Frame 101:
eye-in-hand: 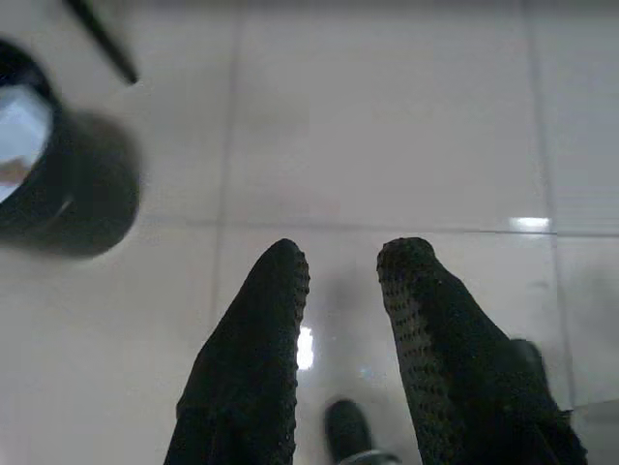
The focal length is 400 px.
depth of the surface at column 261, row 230 61.8 centimeters
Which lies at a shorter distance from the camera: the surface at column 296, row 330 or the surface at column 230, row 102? the surface at column 296, row 330
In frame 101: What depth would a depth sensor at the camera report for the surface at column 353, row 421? 53.4 centimeters
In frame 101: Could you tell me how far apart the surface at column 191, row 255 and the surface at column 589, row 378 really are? 62.1 centimeters
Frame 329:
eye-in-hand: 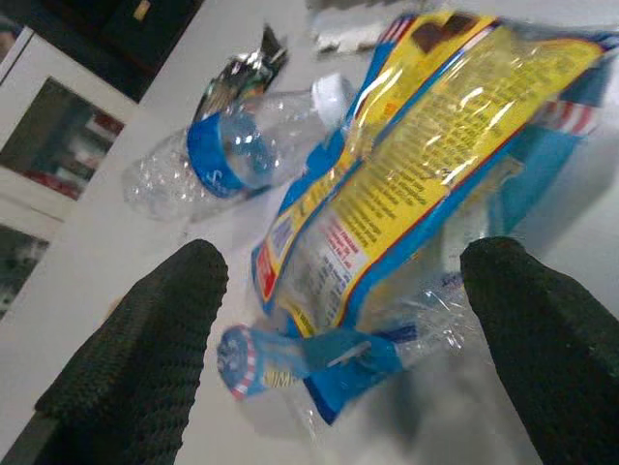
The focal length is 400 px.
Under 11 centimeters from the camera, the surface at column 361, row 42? no
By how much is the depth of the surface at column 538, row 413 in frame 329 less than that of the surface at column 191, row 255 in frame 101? 54.7 centimeters
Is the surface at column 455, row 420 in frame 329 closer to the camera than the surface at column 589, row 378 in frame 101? yes
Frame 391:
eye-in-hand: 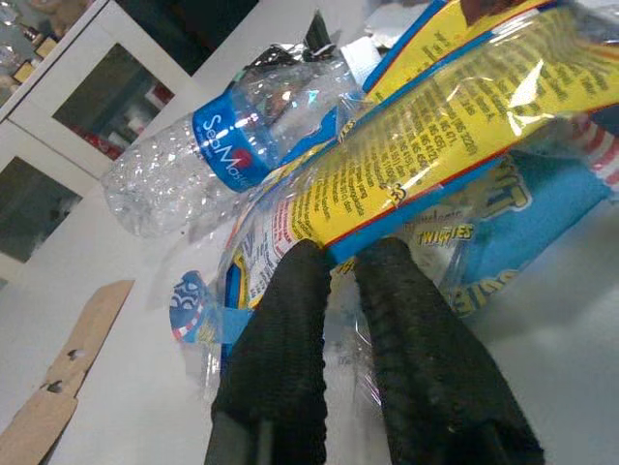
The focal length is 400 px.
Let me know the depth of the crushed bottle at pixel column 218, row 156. 18.3 centimeters
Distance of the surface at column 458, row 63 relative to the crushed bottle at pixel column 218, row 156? 11.8 centimeters
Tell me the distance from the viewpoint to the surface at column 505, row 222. 10.5 centimeters
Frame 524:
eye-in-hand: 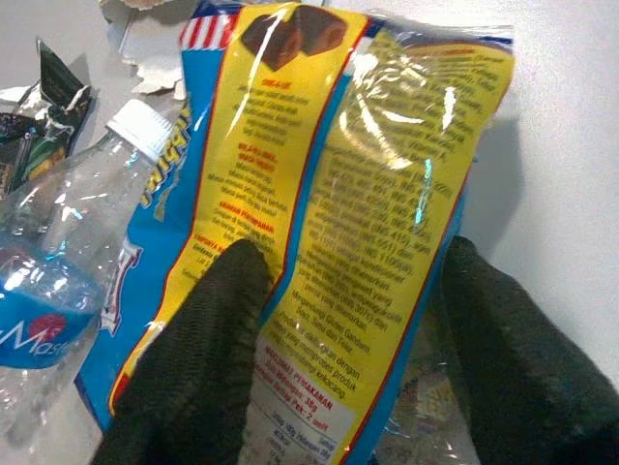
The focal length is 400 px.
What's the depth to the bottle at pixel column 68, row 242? 13.0 centimeters
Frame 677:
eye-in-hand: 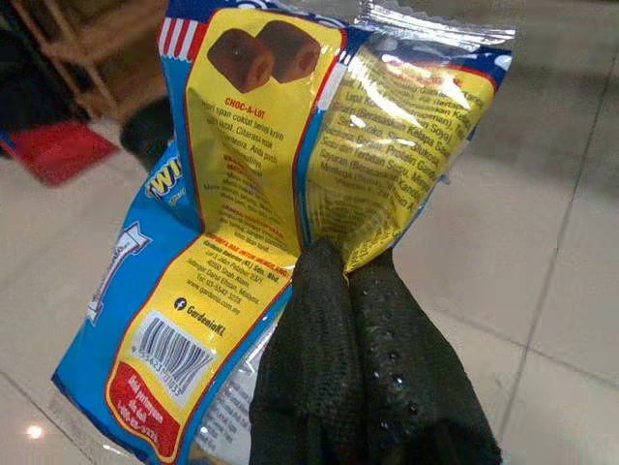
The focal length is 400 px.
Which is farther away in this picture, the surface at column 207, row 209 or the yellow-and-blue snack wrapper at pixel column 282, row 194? the surface at column 207, row 209
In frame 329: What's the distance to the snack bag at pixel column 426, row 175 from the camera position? 11.4 centimeters
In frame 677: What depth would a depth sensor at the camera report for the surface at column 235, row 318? 11.0 centimeters
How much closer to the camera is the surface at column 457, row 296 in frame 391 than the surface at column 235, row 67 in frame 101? 57.2 centimeters
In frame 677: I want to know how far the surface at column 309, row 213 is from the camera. 9.5 centimeters
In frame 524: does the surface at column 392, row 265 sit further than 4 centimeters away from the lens yes
